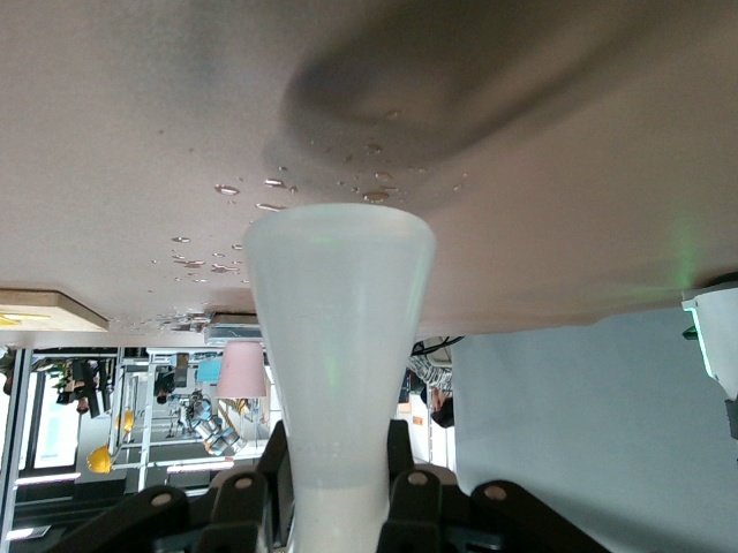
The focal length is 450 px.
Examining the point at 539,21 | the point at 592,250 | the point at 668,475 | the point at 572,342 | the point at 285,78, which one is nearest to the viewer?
the point at 539,21

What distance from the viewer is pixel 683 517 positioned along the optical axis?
1220mm

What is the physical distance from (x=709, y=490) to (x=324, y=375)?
4.829ft

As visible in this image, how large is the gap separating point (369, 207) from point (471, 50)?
49mm

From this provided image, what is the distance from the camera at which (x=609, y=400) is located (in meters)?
1.449

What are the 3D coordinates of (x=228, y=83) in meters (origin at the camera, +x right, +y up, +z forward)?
(-0.041, 0.056, 0.128)

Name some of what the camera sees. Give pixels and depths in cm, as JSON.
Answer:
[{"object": "bottle", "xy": [338, 334], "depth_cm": 12.9}]

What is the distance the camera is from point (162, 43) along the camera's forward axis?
11.1 centimetres

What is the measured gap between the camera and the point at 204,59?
11.7 cm

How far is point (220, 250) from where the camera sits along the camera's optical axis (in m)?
0.312

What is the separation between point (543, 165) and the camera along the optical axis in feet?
0.600

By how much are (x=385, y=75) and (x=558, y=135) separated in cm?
7.2

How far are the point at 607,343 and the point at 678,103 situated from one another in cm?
151.7

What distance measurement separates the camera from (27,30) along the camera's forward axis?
107mm

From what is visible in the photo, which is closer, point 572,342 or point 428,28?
point 428,28

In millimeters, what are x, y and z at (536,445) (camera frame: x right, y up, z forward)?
(642, -651, 1728)

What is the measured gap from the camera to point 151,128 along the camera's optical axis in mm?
151

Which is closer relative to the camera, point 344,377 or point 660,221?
point 344,377
